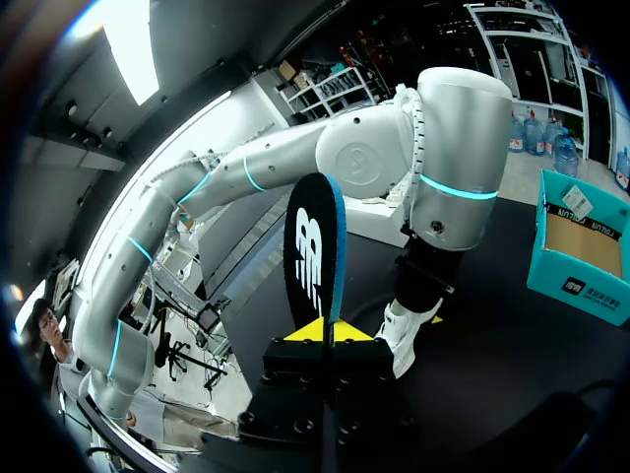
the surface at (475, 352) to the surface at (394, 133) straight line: 45.0 cm
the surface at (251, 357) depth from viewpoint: 62.9 cm
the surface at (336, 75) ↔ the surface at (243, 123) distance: 236.2 cm
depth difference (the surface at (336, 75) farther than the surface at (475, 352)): 228.7 cm
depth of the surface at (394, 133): 18.0 cm
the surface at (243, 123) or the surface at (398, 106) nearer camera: The surface at (398, 106)
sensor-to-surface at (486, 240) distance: 46.4 cm
